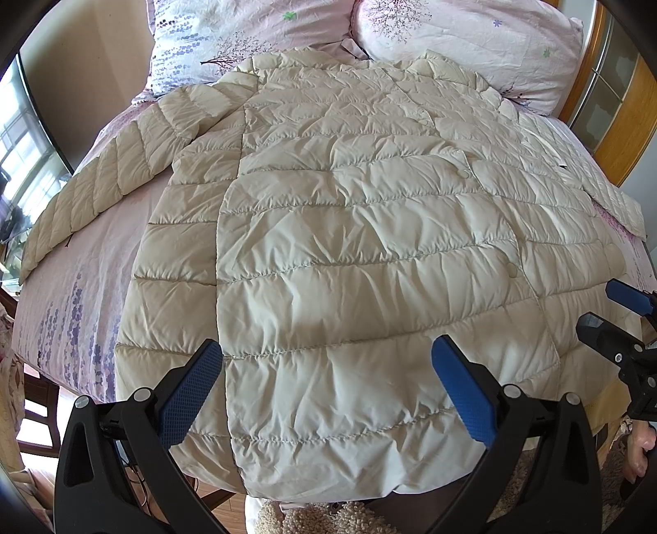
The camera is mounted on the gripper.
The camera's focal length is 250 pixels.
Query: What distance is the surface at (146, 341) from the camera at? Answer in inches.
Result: around 4.6 inches
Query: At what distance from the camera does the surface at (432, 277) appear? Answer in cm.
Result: around 13.2 centimeters
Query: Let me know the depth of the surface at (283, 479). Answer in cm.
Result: around 9.1 centimeters
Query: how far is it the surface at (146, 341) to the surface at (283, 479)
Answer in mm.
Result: around 105 millimeters
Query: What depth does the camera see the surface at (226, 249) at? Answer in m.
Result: around 0.146 meters
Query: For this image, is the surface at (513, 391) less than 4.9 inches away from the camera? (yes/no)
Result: yes
